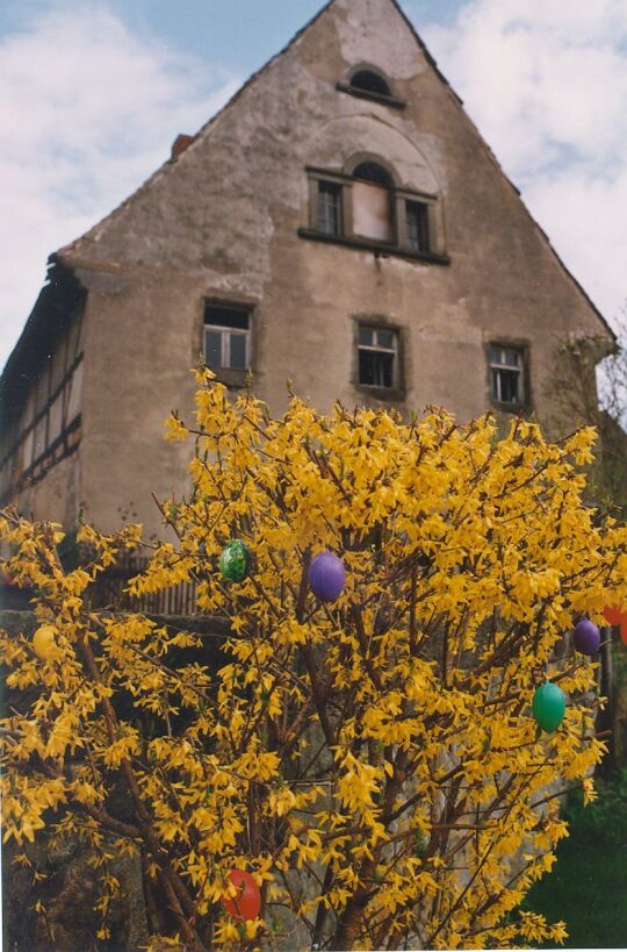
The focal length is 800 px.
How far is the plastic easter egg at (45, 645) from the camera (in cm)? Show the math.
Opposite edges: (44, 625), (44, 660)
Actual span ≈ 13.4 cm
Span in pixels = 660 - 625 = 35 px
Distance from the camera = focal length · actual span / span in pixels = 800 · 13.4 / 35 = 306.3 cm
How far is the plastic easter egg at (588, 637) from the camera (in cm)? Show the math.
Opposite edges: (586, 618), (586, 656)
Actual span ≈ 17.2 cm
Span in pixels = 656 - 618 = 38 px
Distance from the camera = focal length · actual span / span in pixels = 800 · 17.2 / 38 = 362.1 cm
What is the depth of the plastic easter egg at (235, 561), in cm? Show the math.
Opposite edges: (235, 539), (235, 583)
Actual span ≈ 17.5 cm
Span in pixels = 583 - 539 = 44 px
Distance from the camera = focal length · actual span / span in pixels = 800 · 17.5 / 44 = 318.2 cm
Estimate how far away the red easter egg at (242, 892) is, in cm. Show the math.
Opposite edges: (242, 870), (242, 921)
Actual span ≈ 18.7 cm
Span in pixels = 921 - 870 = 51 px
Distance from the camera = focal length · actual span / span in pixels = 800 · 18.7 / 51 = 293.3 cm
